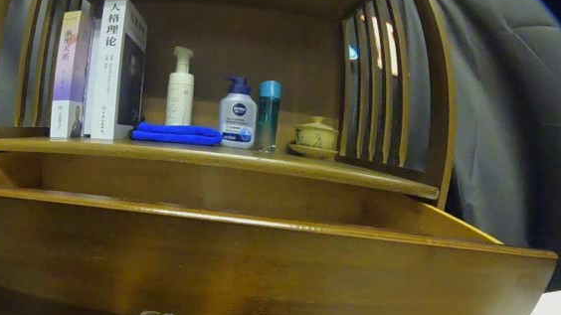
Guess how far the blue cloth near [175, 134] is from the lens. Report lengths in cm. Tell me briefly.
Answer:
Close to 48.1 centimeters.
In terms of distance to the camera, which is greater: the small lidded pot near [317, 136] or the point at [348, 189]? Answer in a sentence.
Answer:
The farther one is the small lidded pot near [317, 136].
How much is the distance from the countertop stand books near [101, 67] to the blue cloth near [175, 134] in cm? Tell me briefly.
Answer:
Somewhere around 16.5 centimeters.
